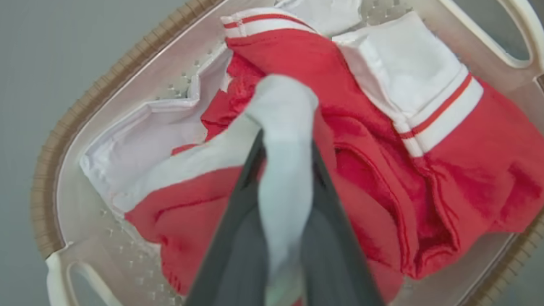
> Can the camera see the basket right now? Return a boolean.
true
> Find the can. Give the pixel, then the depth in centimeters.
not in this picture
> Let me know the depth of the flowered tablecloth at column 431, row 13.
flowered tablecloth not found
